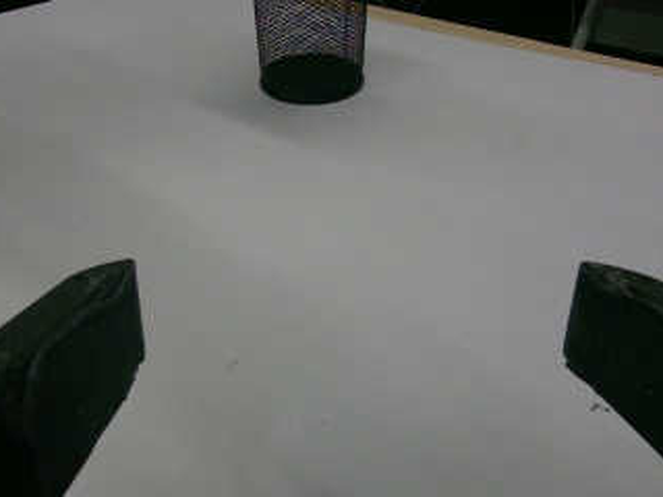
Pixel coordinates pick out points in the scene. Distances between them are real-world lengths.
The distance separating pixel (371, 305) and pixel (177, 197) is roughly 13.0cm.
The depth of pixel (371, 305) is 20.0cm.
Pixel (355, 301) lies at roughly 20.2cm from the camera.
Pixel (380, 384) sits 17.3cm from the camera.
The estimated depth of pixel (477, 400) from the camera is 16.9cm.
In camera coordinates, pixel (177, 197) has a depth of 25.3cm.
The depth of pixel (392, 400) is 16.8cm.
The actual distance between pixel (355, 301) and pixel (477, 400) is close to 6.4cm.
